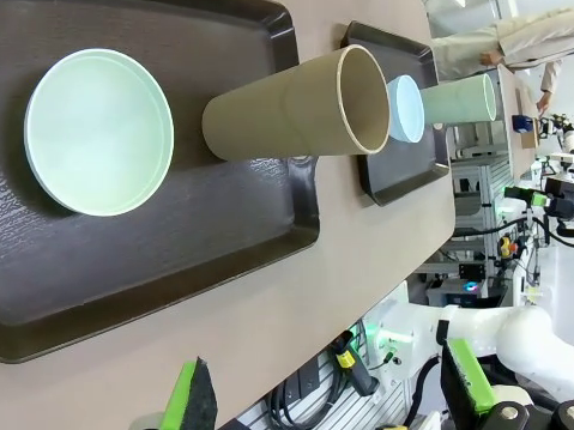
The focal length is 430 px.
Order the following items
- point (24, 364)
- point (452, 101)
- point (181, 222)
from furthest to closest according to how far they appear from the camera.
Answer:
1. point (452, 101)
2. point (181, 222)
3. point (24, 364)

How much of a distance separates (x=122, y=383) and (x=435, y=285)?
337.2 cm

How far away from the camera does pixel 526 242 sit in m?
2.461

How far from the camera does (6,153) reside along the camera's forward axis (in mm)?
259

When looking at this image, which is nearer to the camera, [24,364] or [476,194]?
[24,364]

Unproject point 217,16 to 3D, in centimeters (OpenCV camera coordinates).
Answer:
(-7.6, -21.2, 42.9)

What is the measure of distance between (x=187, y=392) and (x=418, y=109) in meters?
0.699

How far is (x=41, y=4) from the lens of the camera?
10.58 inches

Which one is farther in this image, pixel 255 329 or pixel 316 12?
pixel 316 12

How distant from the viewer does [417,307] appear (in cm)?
100.1

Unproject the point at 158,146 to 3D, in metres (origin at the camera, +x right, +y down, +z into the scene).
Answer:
(-0.098, -0.051, 0.319)

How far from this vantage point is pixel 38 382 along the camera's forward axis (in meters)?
0.273

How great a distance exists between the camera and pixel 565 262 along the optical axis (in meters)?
2.174

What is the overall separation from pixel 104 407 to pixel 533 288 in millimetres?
2549

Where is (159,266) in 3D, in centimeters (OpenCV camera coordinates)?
(-11.3, 4.6, 37.4)

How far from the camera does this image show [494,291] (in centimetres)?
259.9

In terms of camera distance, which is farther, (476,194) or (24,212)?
(476,194)

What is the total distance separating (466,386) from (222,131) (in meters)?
0.322

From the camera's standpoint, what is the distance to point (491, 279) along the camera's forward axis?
251.1 centimetres

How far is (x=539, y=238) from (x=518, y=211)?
33.4 cm

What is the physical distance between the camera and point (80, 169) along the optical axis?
29.4 cm

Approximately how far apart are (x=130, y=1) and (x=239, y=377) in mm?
397

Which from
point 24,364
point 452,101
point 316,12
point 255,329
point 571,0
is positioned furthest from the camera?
point 571,0
